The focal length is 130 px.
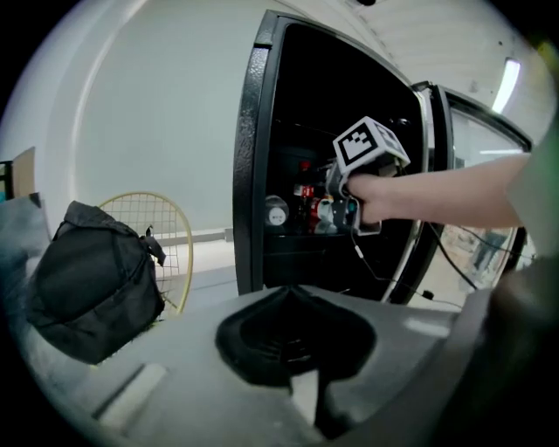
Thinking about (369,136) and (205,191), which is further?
(205,191)

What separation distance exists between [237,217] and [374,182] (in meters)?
0.172

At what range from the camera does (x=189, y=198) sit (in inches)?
22.79

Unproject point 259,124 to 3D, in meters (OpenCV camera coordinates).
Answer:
(-0.026, -0.099, 0.118)

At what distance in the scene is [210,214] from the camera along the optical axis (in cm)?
65.9

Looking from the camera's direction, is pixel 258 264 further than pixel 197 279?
No

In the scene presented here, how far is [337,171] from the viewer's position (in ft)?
0.578

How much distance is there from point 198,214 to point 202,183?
16.2 cm

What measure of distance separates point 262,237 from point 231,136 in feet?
2.270

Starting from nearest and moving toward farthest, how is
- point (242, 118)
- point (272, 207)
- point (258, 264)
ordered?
1. point (242, 118)
2. point (258, 264)
3. point (272, 207)

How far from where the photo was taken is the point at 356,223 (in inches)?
6.82

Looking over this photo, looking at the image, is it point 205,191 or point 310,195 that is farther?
point 205,191

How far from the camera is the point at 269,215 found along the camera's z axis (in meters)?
0.241

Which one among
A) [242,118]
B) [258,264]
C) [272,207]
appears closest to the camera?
[242,118]

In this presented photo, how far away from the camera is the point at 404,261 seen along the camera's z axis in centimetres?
23.7

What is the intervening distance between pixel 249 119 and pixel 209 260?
22.90 inches

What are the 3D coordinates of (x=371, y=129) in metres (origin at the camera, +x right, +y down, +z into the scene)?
(0.103, -0.108, 0.121)

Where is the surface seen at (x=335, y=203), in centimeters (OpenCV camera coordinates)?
(8.1, -2.5, 20.0)

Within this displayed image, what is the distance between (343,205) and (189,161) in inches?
27.80

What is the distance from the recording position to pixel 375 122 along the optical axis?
12.3cm

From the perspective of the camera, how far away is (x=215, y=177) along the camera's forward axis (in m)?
0.622

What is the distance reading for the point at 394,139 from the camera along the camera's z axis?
12.9 centimetres

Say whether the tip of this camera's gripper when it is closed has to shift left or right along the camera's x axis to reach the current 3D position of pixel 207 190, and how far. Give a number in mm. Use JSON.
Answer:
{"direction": "left", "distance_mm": 410}

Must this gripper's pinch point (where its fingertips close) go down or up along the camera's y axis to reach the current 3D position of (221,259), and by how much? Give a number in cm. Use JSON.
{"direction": "down", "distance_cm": 12.8}

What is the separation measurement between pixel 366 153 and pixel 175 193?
755mm

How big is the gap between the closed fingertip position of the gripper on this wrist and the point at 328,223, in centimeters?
25.8

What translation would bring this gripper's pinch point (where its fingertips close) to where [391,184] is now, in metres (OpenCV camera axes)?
(0.120, -0.095, 0.019)
